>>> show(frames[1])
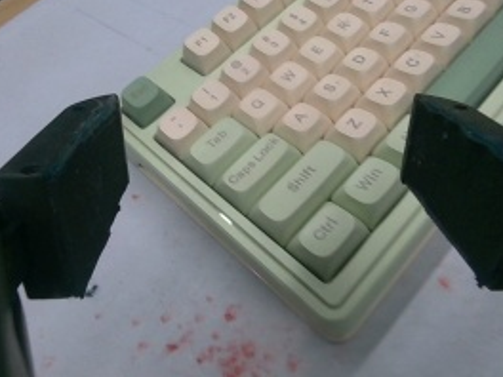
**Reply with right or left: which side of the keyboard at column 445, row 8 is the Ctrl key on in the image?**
left

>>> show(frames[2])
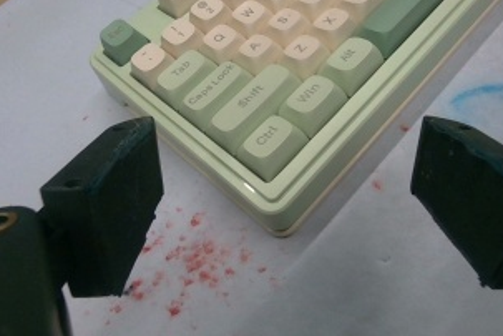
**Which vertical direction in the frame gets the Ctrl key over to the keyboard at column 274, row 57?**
up

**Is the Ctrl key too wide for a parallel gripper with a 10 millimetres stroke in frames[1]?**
yes

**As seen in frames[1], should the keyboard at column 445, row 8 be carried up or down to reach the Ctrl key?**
down

